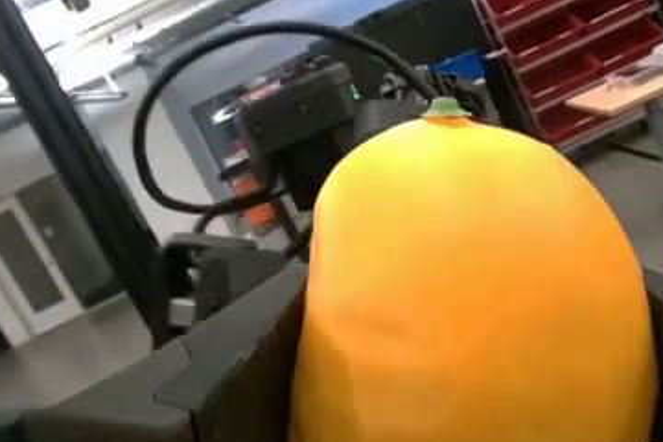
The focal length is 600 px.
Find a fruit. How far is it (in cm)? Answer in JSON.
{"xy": [457, 308], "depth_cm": 7.8}
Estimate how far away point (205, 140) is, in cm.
531.1
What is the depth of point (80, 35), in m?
4.405
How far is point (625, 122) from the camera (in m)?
4.556
